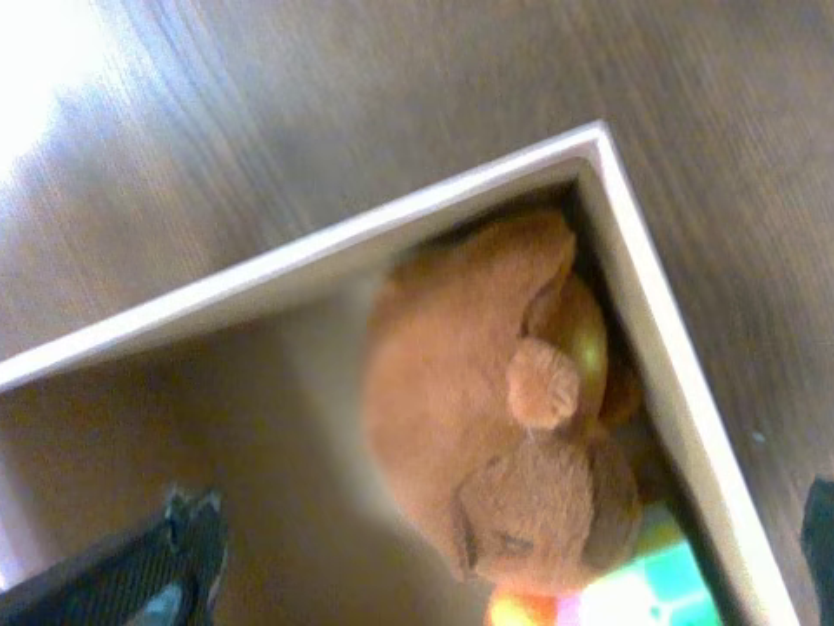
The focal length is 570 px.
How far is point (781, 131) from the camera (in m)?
0.24
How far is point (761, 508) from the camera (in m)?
0.24
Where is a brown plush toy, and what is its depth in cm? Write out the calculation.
Position in the image: (499, 390)
Edge pixels: (433, 251), (578, 586)
Span in pixels = sqrt((578 - 433)^2 + (586 - 251)^2) = 365 px
Actual span: about 11.1 cm
Depth = focal length * actual span / span in pixels = 570 * 11.1 / 365 = 17.3 cm
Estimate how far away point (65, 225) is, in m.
0.24
